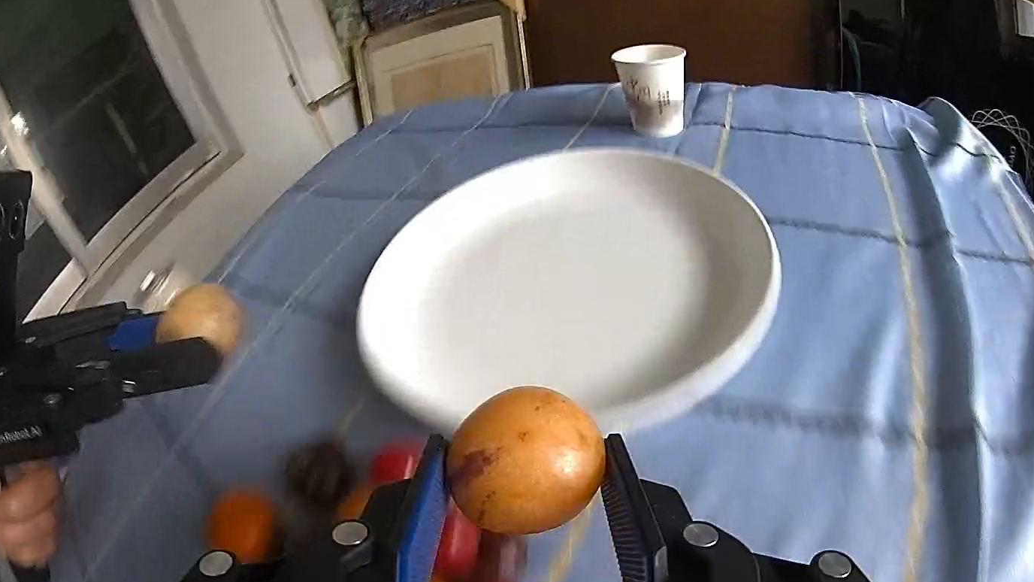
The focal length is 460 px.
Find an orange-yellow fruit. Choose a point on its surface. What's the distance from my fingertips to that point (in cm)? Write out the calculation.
Where the fingertips would meet: at (531, 458), depth ≈ 12.9 cm
Orange-yellow fruit: at (524, 468), depth ≈ 10.3 cm
Ahead = object depth - fingertip depth = 10.3 - 12.9 = -2.6 cm
Right of the fingertips ≈ -0.2 cm
Down from the fingertips ≈ -0.5 cm
Straight-line distance = sqrt(ahead^2 + right^2 + down^2) = sqrt((-2.6)^2 + (-0.2)^2 + (-0.5)^2) = 2.7 cm
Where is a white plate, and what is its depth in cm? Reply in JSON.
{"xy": [569, 277], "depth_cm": 30.1}
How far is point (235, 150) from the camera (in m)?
1.179
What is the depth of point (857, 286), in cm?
23.9
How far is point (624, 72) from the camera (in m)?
0.388
